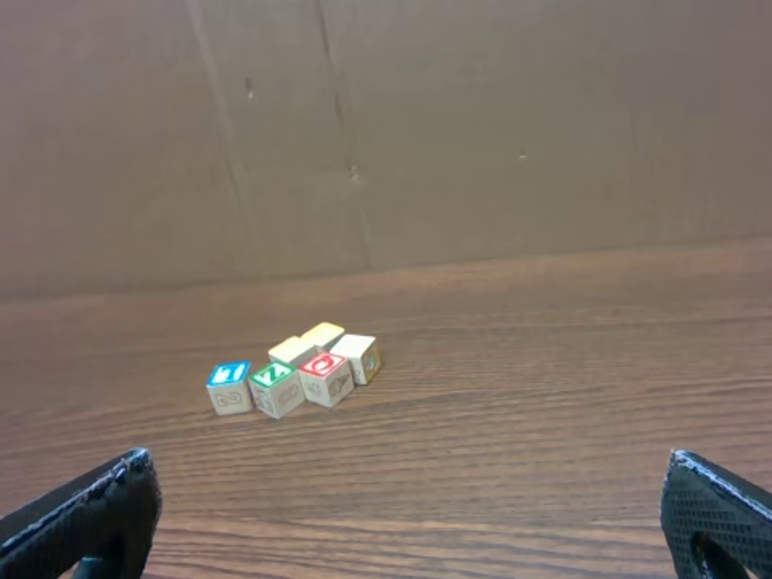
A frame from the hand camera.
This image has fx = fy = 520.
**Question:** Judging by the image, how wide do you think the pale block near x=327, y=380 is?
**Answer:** The real width of the pale block near x=327, y=380 is roughly 41 millimeters.

